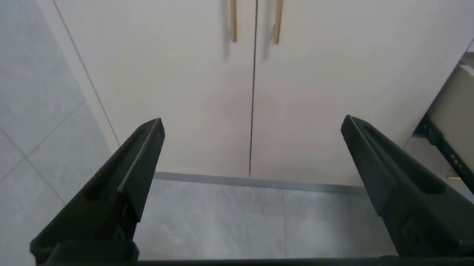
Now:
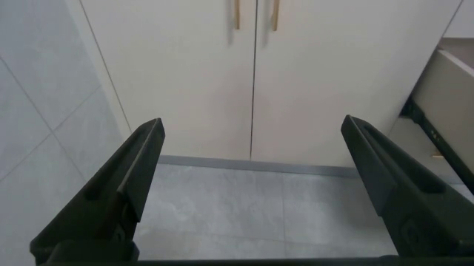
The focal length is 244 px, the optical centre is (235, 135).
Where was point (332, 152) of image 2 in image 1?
[338, 167]
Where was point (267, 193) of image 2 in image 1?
[267, 212]
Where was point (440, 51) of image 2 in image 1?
[462, 66]
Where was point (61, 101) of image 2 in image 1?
[36, 122]
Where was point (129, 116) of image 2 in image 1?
[117, 132]
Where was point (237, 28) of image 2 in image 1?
[234, 41]
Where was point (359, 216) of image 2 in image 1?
[366, 238]
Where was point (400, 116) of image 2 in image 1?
[415, 134]
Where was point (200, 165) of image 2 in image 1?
[195, 181]
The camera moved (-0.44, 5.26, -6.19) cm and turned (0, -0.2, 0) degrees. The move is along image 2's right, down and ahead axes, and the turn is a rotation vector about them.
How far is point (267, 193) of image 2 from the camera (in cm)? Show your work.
Match in image 1: (267, 212)
Lens distortion: small
Without the rotation = (267, 212) rotated by (0, 0.2, 0) degrees = (268, 212)
Disparity in y = 212 − 193 = 19 px
Pixels from centre = 212 − 135 = 77 px
Depth = (focal length × move down − pixels from centre × move ahead) / disparity = (244 × 5.26 − 77 × (-6.19)) / 19 = (1283.44 − (-476.63)) / 19 = 1760.07 / 19 = 92.6 cm
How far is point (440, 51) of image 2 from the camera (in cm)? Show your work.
Match in image 1: (462, 66)
Lens distortion: small
Without the rotation = (462, 66) rotated by (0, 0.2, 0) degrees = (464, 66)
Disparity in x = 464 − 440 = 24 px
Pixels from centre = 464 − 235 = 229 px
Depth = (focal length × move right − pixels from centre × move ahead) / disparity = (244 × (-0.44) − 229 × (-6.19)) / 24 = (-107.36 − (-1417.51)) / 24 = 1310.15 / 24 = 54.6 cm
